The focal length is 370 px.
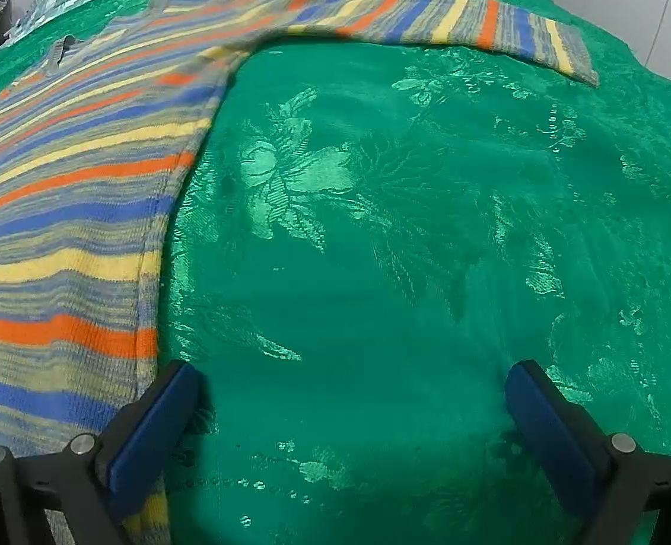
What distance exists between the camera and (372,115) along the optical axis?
0.480ft

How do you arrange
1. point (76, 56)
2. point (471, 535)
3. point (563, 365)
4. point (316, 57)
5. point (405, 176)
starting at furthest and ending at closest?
point (76, 56)
point (316, 57)
point (405, 176)
point (563, 365)
point (471, 535)

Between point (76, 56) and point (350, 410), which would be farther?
point (76, 56)

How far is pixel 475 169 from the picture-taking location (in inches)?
4.92

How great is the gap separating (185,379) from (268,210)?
6.3cm

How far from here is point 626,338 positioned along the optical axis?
8.8cm

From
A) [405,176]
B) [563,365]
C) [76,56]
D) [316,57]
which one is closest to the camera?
[563,365]

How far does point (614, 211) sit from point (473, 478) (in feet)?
0.360

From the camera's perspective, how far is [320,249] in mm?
112

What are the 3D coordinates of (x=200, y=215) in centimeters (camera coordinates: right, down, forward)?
(-4.8, -2.0, 12.4)

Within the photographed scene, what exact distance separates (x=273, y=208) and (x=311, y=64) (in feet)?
0.350

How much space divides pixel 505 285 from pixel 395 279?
3.4 cm

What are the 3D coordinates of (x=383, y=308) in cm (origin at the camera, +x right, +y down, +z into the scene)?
(1.3, 1.0, 10.1)

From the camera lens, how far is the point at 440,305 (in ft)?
0.330

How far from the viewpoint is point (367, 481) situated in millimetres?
76

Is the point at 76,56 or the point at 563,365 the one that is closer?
the point at 563,365

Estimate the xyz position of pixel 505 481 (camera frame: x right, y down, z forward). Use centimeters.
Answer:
(4.1, 5.3, 7.3)

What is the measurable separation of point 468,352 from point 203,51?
0.739 ft

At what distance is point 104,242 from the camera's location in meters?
0.115

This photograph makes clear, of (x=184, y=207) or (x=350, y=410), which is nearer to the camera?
(x=350, y=410)

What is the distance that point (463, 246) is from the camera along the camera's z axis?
0.360 ft

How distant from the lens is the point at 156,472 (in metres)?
0.068

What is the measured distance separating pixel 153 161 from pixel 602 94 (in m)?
0.242
